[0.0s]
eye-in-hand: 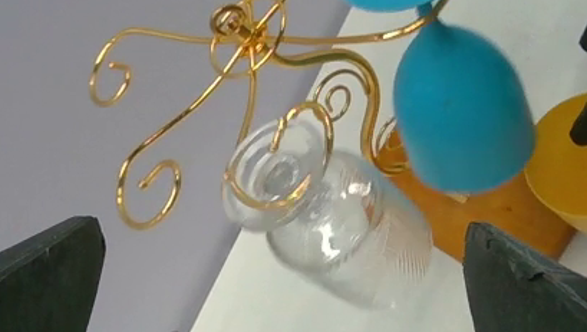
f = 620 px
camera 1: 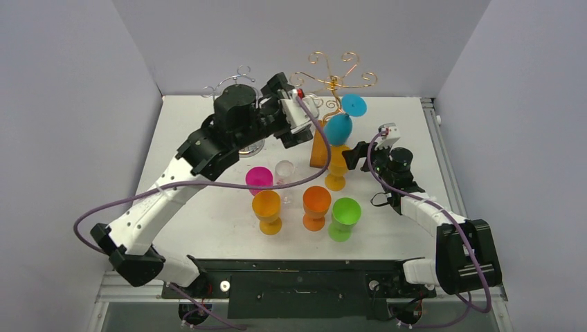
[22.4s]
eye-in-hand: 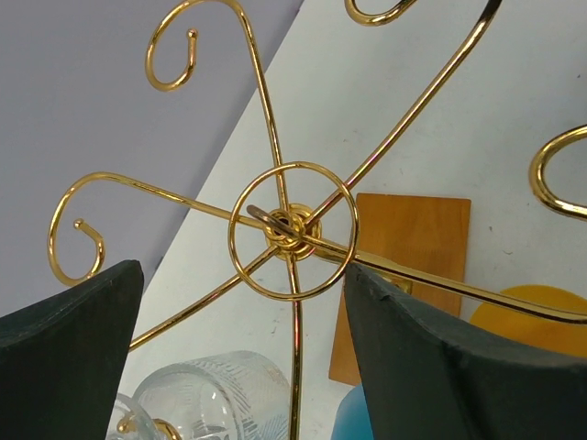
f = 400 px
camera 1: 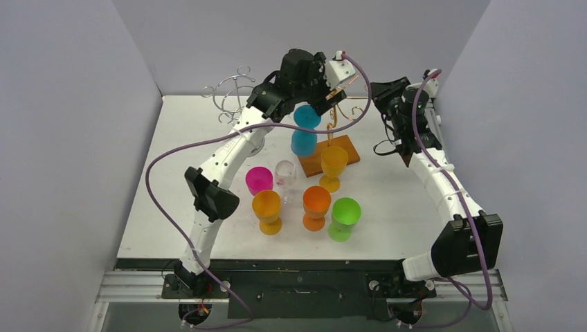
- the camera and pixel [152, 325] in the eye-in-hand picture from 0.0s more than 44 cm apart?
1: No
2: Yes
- 2: Yes
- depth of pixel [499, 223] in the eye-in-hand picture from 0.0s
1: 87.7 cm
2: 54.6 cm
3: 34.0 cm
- 2: 54.6 cm
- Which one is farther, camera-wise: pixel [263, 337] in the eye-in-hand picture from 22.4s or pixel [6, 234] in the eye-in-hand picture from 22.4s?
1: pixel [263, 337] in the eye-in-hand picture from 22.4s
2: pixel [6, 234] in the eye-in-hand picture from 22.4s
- 1: pixel [263, 337] in the eye-in-hand picture from 22.4s
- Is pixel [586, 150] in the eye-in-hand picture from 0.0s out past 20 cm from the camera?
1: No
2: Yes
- 2: Yes
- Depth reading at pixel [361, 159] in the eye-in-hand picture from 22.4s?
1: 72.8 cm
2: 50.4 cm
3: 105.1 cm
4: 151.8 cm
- 2: 50.4 cm
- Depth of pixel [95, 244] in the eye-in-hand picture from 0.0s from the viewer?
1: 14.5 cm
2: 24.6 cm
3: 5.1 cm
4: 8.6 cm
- 1: 14.5 cm
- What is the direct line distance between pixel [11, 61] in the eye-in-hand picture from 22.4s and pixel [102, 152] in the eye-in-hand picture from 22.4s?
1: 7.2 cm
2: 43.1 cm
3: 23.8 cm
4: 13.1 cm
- 4: 13.1 cm
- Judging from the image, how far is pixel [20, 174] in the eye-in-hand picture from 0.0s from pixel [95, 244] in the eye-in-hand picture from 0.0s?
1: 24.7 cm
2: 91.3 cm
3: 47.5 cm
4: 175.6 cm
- 3: 47.5 cm
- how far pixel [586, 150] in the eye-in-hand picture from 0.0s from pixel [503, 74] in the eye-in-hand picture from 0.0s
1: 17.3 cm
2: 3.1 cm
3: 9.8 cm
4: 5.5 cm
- 3: 9.8 cm
